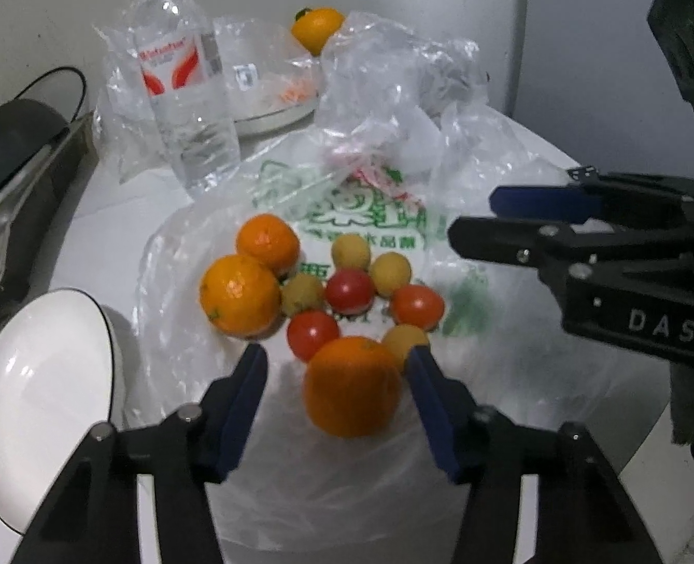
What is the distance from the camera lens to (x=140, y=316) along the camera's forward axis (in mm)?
130

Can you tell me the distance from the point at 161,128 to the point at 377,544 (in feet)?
1.038

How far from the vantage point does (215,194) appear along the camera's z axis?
0.655 feet

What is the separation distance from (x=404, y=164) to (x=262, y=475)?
22.1 centimetres

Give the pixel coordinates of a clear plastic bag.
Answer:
(285, 456)

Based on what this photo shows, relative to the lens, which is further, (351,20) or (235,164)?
(235,164)

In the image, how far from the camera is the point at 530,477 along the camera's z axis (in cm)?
11.8

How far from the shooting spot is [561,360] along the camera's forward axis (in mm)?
151

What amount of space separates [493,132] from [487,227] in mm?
175

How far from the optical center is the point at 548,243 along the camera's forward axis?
3.51 inches

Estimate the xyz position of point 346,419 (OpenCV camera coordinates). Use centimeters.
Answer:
(0.0, 5.3, 11.4)

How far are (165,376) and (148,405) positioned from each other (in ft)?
0.118

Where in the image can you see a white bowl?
(42, 405)

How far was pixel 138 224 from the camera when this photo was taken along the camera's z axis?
0.841 ft

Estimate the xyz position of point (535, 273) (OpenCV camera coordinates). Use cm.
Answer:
(12.8, -0.5, 19.0)

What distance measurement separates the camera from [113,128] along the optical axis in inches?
10.36

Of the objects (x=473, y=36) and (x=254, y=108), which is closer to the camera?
(x=254, y=108)

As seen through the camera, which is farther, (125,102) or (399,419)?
(125,102)

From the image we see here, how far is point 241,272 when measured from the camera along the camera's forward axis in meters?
0.153
